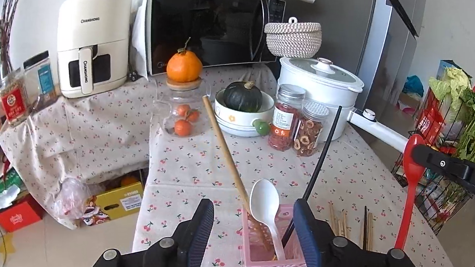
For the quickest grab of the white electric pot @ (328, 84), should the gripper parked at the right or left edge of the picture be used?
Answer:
Right
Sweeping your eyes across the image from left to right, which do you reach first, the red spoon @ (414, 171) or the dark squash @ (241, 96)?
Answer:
The dark squash
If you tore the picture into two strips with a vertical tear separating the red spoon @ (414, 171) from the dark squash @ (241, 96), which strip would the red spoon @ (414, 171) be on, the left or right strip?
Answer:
Right
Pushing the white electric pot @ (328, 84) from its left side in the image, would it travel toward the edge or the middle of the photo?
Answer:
The edge
